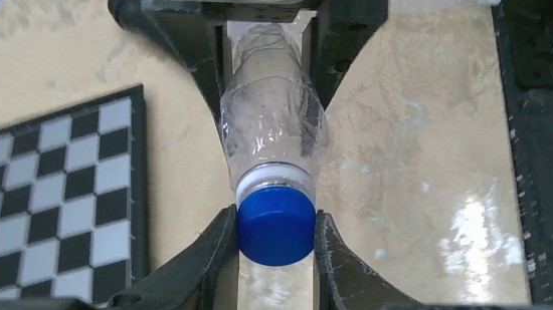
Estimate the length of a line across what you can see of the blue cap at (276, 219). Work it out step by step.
Real size ≈ 2.8 cm
Edge pixels: (276, 187), (276, 265)
Apparent size = 265 - 187 = 78 px
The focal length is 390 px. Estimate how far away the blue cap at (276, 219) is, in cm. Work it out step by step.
Depth = focal length · real size / apparent size = 390 · 2.8 / 78 = 14.0 cm
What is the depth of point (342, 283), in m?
0.081
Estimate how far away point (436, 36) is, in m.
0.407
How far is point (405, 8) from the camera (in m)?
0.419
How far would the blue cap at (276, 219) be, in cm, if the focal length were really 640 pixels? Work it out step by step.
Depth = focal length · real size / apparent size = 640 · 2.8 / 78 = 23.0 cm
